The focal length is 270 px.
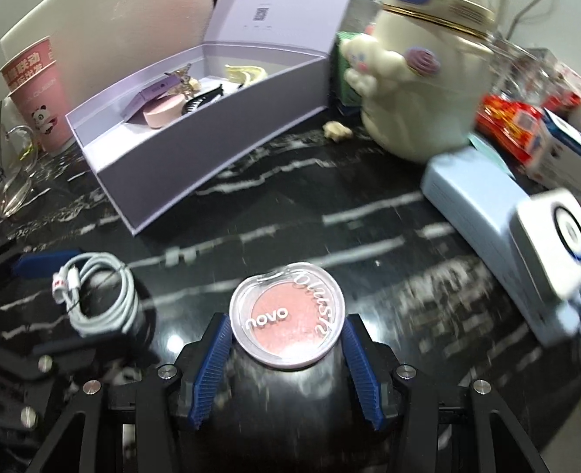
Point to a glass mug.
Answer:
(8,179)

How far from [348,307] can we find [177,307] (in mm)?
94

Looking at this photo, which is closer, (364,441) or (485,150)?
(364,441)

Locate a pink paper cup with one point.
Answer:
(36, 102)

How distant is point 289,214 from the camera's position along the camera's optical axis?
173 millimetres

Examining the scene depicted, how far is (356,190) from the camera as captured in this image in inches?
7.25

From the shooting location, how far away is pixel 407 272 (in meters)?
0.14

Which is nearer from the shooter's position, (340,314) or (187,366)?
(187,366)

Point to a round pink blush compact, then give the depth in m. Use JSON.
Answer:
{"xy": [289, 320], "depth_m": 0.123}

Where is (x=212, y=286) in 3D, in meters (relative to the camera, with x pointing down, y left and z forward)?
(0.028, 0.044, 0.144)

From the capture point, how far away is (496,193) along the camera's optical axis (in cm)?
14.1

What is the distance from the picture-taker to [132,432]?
0.304 feet

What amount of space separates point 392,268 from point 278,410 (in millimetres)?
98

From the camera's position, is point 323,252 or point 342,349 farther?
point 323,252

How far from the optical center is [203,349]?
0.09 meters

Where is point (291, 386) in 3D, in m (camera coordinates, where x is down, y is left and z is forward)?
(0.069, -0.001, 0.111)

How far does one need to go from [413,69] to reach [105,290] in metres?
0.24

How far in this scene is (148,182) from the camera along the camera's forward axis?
6.22 inches

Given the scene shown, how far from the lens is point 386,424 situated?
60mm

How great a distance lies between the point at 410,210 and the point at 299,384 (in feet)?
0.43
